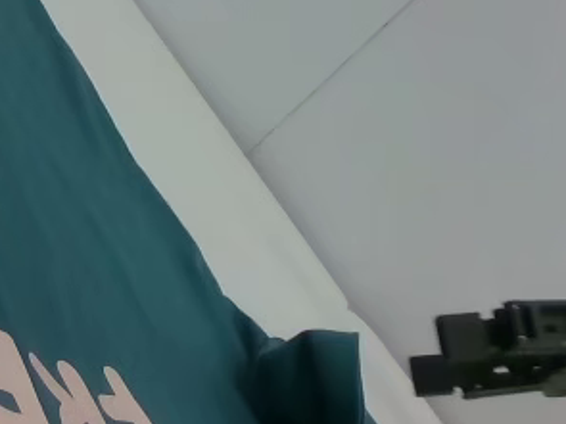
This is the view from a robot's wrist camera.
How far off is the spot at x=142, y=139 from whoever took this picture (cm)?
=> 81.3 centimetres
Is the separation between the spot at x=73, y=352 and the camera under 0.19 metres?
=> no
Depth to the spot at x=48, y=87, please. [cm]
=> 69.8 centimetres
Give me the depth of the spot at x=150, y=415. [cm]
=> 49.0 centimetres
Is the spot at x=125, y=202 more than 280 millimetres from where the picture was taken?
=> yes
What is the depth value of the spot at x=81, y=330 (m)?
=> 0.490 metres
